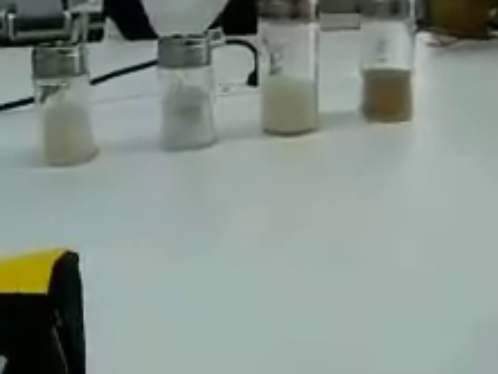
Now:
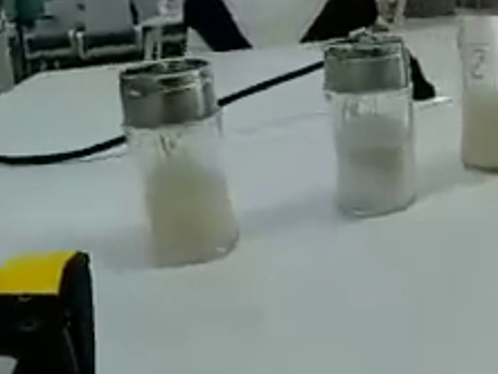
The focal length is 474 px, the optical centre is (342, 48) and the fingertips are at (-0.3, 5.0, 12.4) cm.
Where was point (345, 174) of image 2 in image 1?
[169, 124]
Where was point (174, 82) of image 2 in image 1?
[65, 52]
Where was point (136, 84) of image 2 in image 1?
[44, 54]
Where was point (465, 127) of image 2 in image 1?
[263, 103]
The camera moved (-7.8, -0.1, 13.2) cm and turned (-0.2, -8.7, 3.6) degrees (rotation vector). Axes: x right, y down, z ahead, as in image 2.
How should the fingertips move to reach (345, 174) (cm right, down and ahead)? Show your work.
In image 1: (169, 124)
Lens distortion: too large to triangulate
Depth by eye ~ 23.4 cm
Right of the camera ~ 0.1 cm
Down from the camera ~ 6.4 cm
Offset = (right, down, depth) - fingertips = (0.1, 6.4, 23.4) - (-0.3, 5.0, 12.4) = (0.4, 1.4, 11.0) cm
Would closing now pinch that exact spot? no
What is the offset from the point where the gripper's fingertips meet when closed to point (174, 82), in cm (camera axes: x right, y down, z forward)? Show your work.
In image 1: (65, 52)
Lens distortion: too large to triangulate
Depth by eye ~ 18.7 cm
Right of the camera ~ -7.0 cm
Down from the camera ~ 1.4 cm
Offset = (right, down, depth) - fingertips = (-7.0, 1.4, 18.7) - (-0.3, 5.0, 12.4) = (-6.7, -3.6, 6.3) cm
Would closing now pinch that exact spot? no
